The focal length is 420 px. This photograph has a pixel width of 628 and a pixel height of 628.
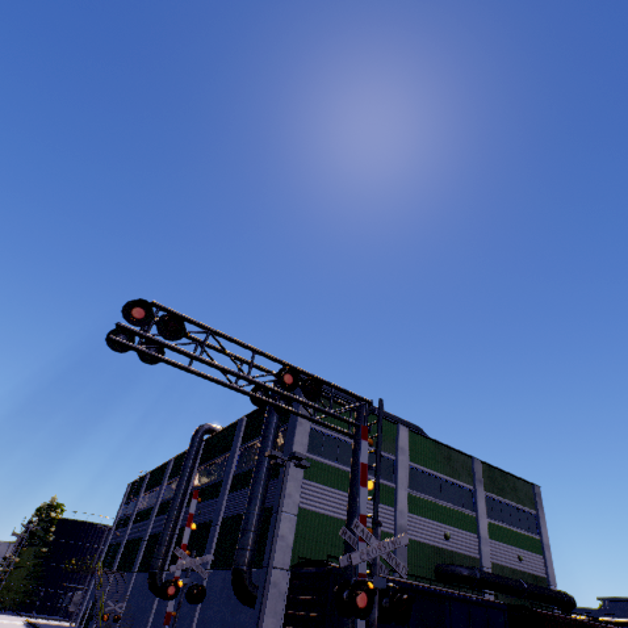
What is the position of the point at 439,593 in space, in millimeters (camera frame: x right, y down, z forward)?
(5670, 12979, 17968)

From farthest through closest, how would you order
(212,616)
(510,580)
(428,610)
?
(510,580) > (212,616) > (428,610)

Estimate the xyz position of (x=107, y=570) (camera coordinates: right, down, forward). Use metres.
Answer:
(-18.94, 24.57, 38.24)

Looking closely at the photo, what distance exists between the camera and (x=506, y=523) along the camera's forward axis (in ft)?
100

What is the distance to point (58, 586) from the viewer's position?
59387mm

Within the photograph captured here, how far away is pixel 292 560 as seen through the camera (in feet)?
66.6

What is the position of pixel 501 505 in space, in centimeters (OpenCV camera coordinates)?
(1469, 1569, 3141)

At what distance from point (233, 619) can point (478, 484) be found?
19.5 meters

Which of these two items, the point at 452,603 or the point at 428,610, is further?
the point at 428,610

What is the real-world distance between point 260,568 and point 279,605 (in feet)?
6.30

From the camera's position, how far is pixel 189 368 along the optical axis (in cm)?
1122

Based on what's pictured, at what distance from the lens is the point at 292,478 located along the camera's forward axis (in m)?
22.1

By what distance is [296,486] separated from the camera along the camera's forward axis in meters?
22.1

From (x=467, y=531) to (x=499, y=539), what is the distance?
3.71 metres

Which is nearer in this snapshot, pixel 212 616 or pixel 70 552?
pixel 212 616

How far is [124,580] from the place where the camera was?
37.4m

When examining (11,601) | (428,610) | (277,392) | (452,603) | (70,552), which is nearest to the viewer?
(277,392)

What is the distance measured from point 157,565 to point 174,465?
41.3 ft

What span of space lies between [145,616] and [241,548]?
1712 cm

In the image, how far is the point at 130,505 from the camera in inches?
1932

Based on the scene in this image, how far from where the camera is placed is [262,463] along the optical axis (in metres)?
22.7

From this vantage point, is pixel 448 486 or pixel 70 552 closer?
pixel 448 486

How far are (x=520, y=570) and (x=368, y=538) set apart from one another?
90.5 ft
